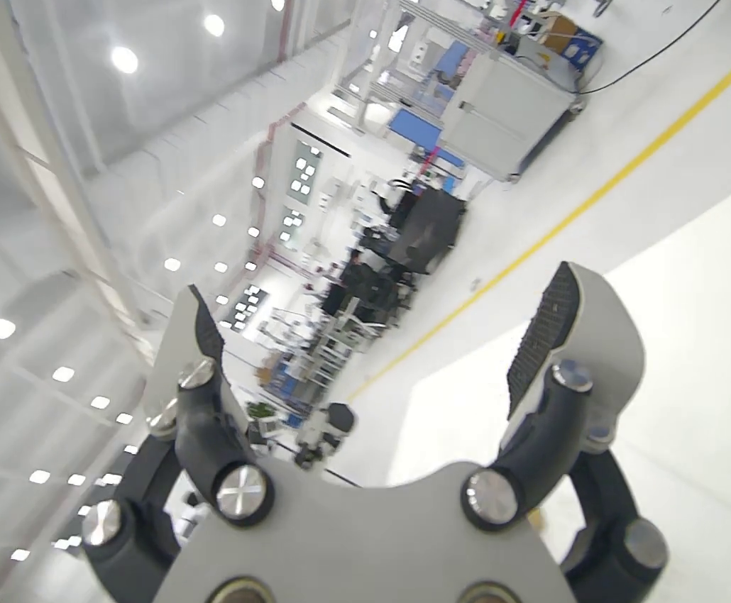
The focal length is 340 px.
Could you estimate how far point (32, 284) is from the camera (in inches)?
135.83

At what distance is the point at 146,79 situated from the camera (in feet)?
12.32

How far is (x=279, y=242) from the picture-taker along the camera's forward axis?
6.62 meters

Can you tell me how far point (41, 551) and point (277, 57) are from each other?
8.96 meters

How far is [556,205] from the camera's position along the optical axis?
220.1cm

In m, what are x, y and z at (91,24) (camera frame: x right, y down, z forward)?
(-2.801, -2.795, 2.821)

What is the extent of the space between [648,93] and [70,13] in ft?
15.78

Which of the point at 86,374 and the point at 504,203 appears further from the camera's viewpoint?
the point at 86,374

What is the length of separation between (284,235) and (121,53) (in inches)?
149.93

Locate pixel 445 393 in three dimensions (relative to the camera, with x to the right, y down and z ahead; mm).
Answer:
(176, 192, 755)

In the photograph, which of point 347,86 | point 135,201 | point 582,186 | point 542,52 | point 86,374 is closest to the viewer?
point 582,186

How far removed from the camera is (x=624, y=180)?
1.63 meters

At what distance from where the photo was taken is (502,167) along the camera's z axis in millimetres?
3122

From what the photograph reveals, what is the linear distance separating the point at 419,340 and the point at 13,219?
4.28 metres

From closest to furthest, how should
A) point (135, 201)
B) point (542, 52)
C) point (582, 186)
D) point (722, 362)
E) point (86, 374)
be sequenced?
point (722, 362) → point (582, 186) → point (542, 52) → point (135, 201) → point (86, 374)

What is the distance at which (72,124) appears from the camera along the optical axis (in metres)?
3.19

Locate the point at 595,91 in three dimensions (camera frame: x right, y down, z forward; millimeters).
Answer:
(1823, -1637, 2433)

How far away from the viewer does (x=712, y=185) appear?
1126mm

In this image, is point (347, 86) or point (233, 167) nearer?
point (347, 86)

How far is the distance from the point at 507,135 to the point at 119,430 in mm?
7590

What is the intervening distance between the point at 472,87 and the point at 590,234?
1.75m

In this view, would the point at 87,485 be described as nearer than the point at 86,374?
No

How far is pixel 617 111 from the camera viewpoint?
6.530ft
